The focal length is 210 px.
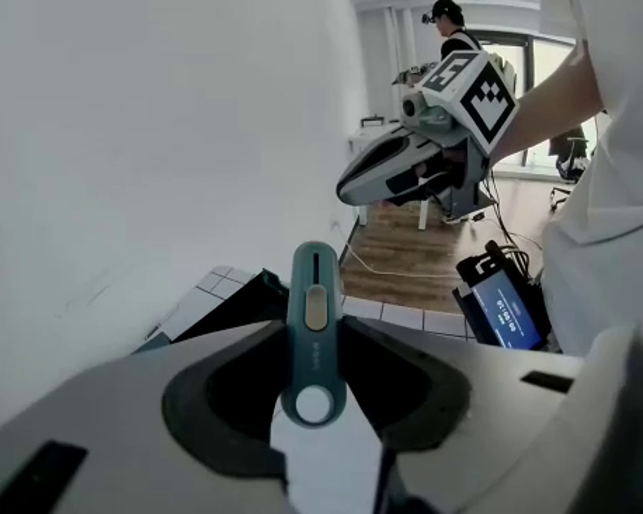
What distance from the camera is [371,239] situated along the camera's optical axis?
1554 mm

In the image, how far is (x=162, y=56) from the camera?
0.22m

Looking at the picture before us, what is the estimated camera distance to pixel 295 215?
2.565ft

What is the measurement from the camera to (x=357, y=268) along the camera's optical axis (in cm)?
136.0

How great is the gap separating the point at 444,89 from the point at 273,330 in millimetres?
219

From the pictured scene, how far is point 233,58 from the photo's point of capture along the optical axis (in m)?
0.36

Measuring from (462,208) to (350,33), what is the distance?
1.90m

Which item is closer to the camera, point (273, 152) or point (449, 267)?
point (273, 152)

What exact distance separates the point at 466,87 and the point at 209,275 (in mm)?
529

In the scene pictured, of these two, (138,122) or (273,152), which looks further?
(273,152)

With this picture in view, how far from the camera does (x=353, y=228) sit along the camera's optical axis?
5.235ft

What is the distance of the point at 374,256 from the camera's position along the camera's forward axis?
4.689 ft

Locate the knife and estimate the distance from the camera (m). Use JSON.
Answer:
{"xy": [312, 325], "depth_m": 0.107}

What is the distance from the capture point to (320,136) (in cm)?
88.8

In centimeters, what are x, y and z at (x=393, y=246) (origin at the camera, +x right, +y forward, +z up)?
(51.5, 147.8, 6.7)

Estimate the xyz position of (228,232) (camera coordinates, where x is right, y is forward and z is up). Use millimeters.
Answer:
(-230, 491, 57)

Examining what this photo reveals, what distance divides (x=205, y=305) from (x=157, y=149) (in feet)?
1.02

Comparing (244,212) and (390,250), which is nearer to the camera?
(244,212)
